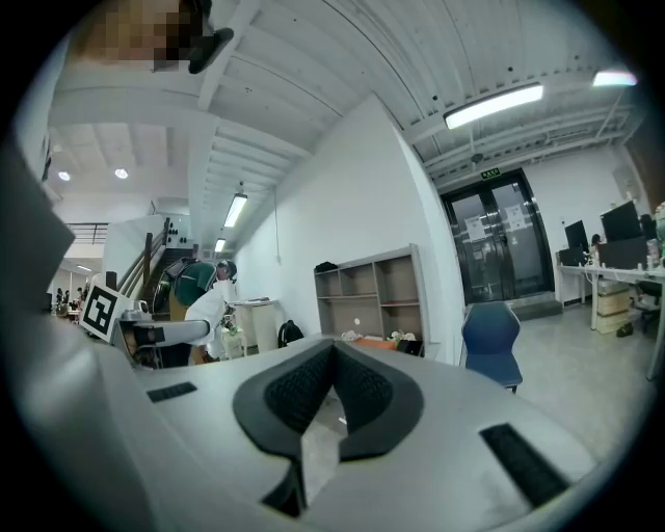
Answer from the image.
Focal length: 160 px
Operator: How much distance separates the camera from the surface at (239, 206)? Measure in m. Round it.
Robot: Approximately 2.16 metres
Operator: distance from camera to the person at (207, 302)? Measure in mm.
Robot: Approximately 193 millimetres
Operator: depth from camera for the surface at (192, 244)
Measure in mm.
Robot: Approximately 3462 millimetres
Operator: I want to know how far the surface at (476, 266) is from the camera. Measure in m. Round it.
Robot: Approximately 2.50 metres
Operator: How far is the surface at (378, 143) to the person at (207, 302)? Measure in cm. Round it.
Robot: Approximately 144 centimetres
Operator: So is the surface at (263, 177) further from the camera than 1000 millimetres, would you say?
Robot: Yes
